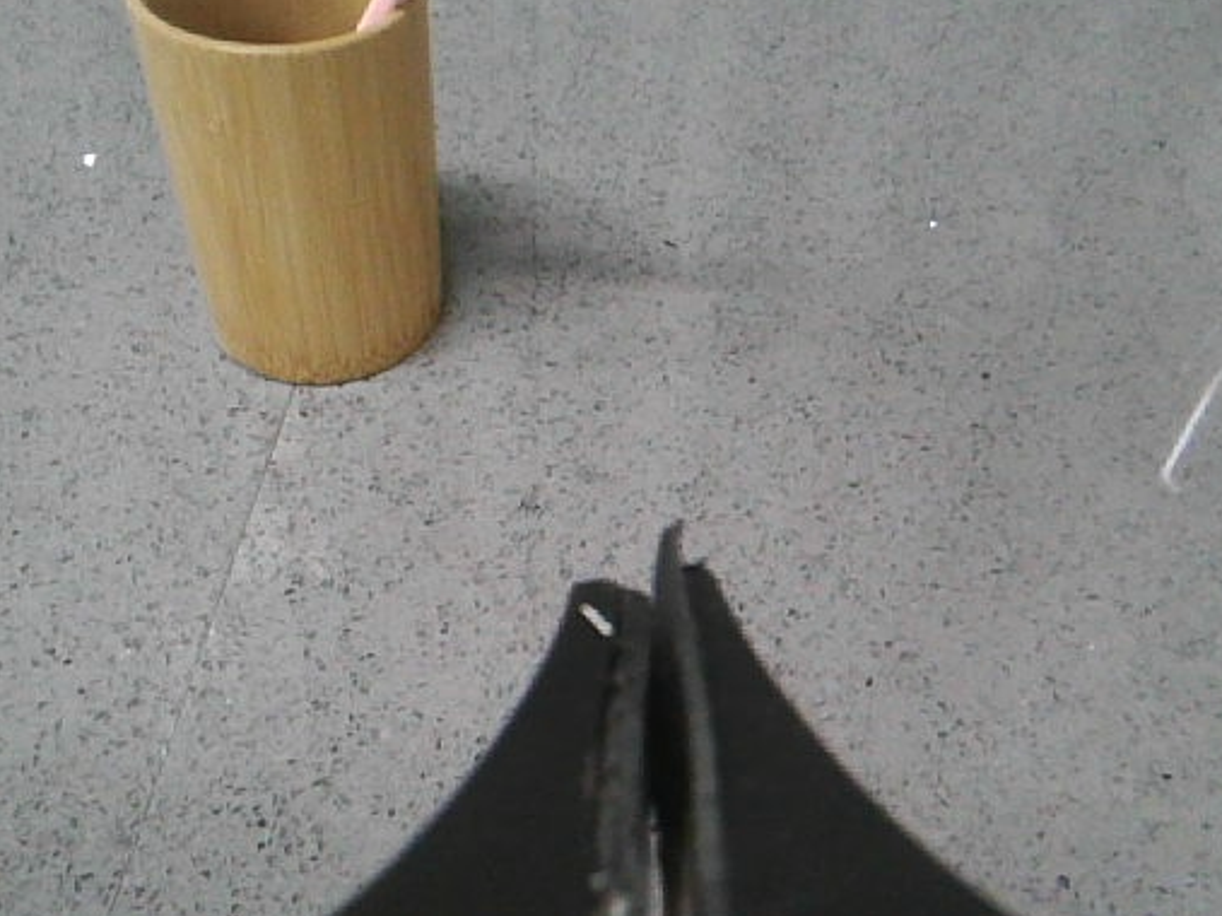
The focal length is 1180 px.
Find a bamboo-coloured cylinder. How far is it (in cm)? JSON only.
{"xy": [297, 119], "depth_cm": 32.1}
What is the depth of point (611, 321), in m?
0.43
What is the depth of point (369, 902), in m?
0.07
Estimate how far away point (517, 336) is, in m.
0.42
